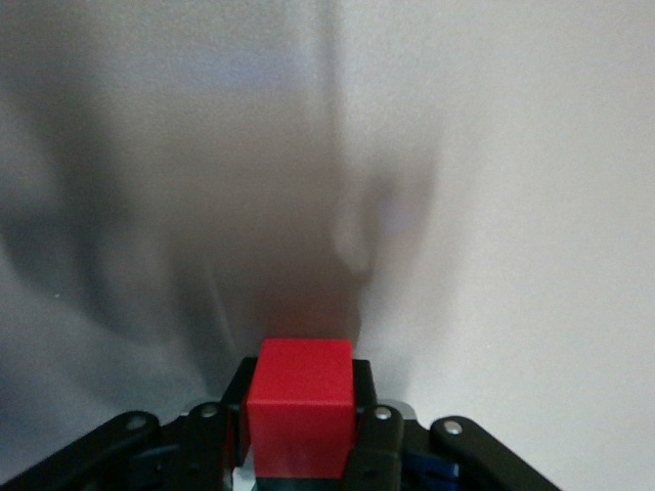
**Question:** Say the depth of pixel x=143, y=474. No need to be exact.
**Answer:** I'd estimate 10 centimeters.

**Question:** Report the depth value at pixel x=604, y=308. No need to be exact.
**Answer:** Approximately 17 centimeters.

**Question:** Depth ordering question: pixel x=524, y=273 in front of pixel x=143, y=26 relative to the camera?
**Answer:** no

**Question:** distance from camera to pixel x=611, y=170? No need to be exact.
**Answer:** 14 centimeters.

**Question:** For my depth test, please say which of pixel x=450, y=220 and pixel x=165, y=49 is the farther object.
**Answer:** Pixel x=450, y=220 is deeper.

